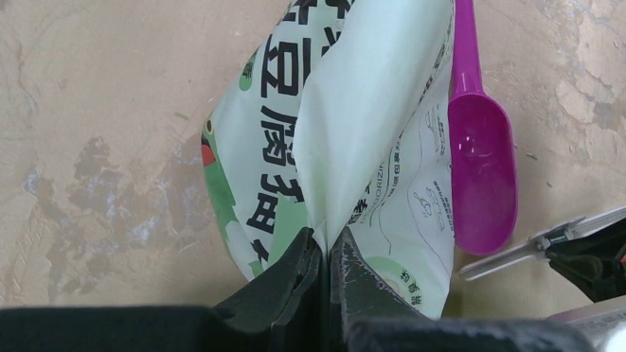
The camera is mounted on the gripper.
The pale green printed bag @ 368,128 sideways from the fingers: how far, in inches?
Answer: 0.6 in to the right
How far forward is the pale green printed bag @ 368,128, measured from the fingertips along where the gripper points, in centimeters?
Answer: roughly 2.0 cm
